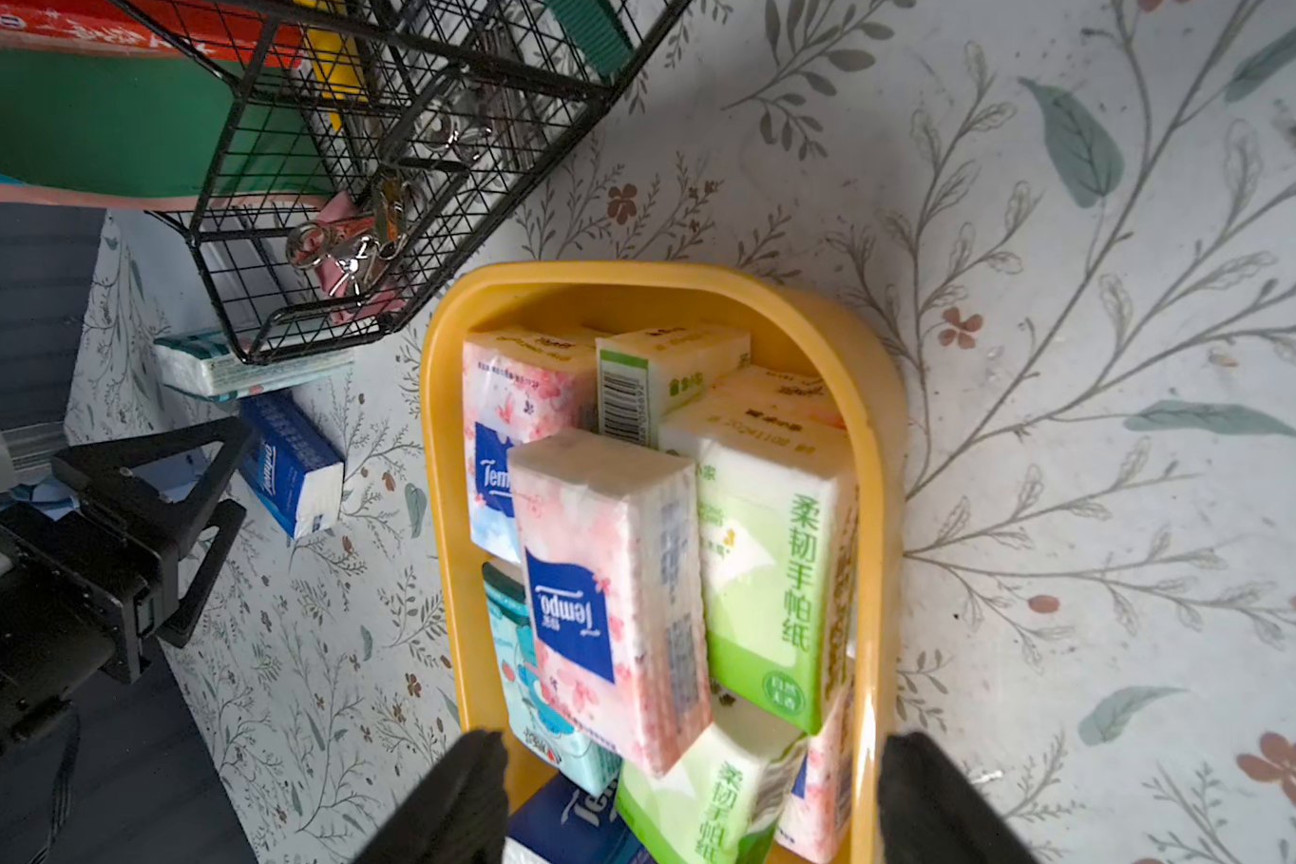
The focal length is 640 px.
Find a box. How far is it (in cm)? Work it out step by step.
Location: (294, 469)
Edge pixels: (253, 488), (321, 435)
Apparent size = √((321 − 253)² + (488 − 435)²) = 86 px
Physical size ≈ 5.4 cm
Distance from the camera = focal length × physical size / apparent size = 640 × 5.4 / 86 = 40.2 cm
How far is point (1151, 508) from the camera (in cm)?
17.3
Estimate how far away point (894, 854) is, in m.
0.092
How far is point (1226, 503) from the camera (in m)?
0.164
